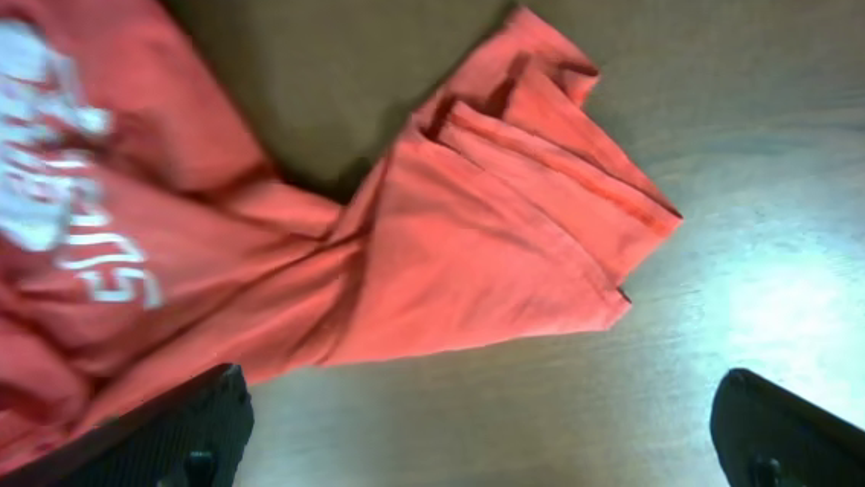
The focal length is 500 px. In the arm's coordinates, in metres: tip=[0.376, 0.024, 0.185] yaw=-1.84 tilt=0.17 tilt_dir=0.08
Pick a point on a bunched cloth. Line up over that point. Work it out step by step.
Bunched cloth: pixel (485, 228)
Going straight down, the gripper lands at: (502, 184)
Error right in the image ≈ -0.009 m
Error up in the image ≈ -0.025 m
Image right, in the arm's axes = (cos(yaw), sin(yaw)) = (cos(-1.84), sin(-1.84)) = (-0.266, -0.964)
Image up, in the arm's axes = (-sin(yaw), cos(yaw)) = (0.964, -0.266)
Move = error right · image right + error up · image up = -0.009 · (-0.266, -0.964) + (-0.025) · (0.964, -0.266) = (-0.022, 0.015) m
Target = tip + move = (0.376, 0.024) + (-0.022, 0.015) = (0.354, 0.039) m
Distance to move = √((-0.022)² + 0.015²) = 0.027 m
Lined up already (within 0.02 m)? 0.027 ≥ 0.02, so no
